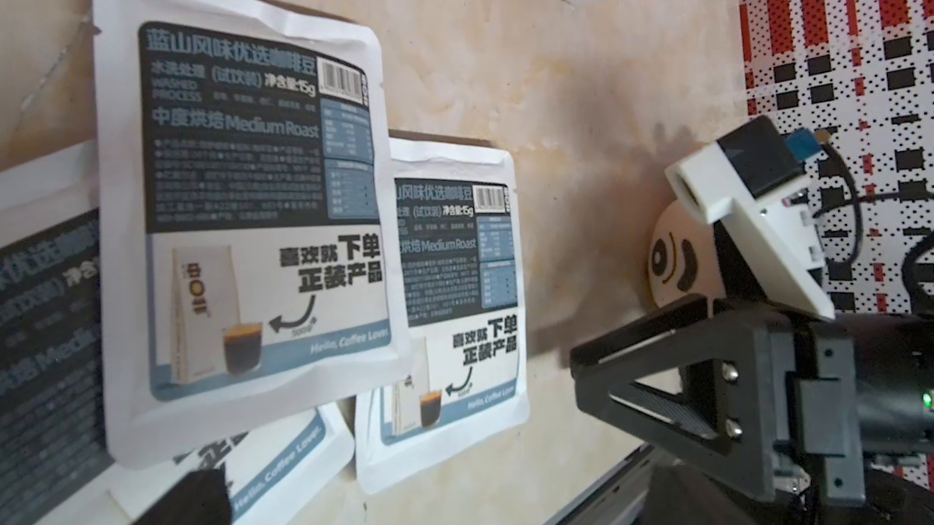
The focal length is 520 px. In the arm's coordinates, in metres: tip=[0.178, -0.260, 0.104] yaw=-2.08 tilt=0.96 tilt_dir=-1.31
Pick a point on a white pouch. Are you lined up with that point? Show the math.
White pouch: pixel (255, 319)
Spot straight below the gripper: (244, 418)
Gap right in the image: about 0.001 m
Gap up in the image: about 0.026 m
Image right, in the arm's axes = (cos(yaw), sin(yaw)) = (cos(-2.08), sin(-2.08)) = (-0.487, -0.873)
Image up, in the arm's axes = (-sin(yaw), cos(yaw)) = (0.873, -0.487)
Move = gap right * image right + gap up * image up = 0.001 * (-0.487, -0.873) + 0.026 * (0.873, -0.487) = (0.022, -0.014) m
Target = tip + move = (0.178, -0.260) + (0.022, -0.014) = (0.200, -0.274) m
Length of the move = sqrt(0.022^2 + (-0.014)^2) = 0.026 m
Lined up (within 0.02 m)? 0.026 >= 0.02, so no
